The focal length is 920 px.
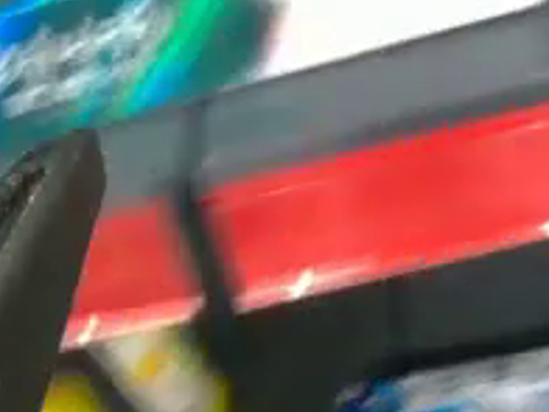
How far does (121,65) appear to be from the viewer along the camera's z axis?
12.32 inches

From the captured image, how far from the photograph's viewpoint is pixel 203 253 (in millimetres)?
301

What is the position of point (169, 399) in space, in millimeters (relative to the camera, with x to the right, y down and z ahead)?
(-75, 146, 694)

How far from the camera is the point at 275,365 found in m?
0.745

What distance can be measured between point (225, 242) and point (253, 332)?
1.600ft

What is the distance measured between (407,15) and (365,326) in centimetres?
48.3

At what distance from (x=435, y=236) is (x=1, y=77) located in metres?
0.157

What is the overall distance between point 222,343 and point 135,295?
472 millimetres

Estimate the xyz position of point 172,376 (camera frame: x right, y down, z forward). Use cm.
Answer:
(-7.2, 12.7, 68.3)

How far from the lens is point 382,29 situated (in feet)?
0.966

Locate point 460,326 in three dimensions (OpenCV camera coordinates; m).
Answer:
(0.152, 0.097, 0.717)

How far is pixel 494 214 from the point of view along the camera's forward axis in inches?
10.93

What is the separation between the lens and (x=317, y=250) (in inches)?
11.50

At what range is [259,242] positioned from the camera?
0.295m

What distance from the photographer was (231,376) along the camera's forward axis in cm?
75.2

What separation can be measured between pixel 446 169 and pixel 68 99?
135 mm

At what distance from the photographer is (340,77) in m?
0.300

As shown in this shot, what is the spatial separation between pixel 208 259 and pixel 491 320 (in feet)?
1.511
